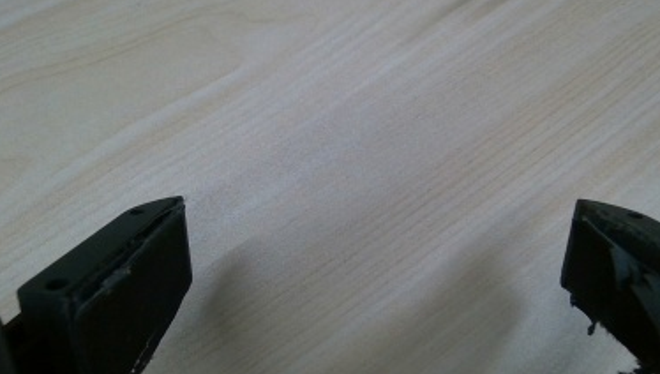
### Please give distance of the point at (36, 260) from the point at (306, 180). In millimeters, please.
80

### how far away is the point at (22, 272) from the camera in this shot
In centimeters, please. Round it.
11

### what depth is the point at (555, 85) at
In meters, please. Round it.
0.13

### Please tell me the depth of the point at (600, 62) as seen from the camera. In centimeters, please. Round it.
13

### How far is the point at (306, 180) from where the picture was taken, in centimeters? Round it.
12

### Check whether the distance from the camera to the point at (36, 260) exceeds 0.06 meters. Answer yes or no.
yes

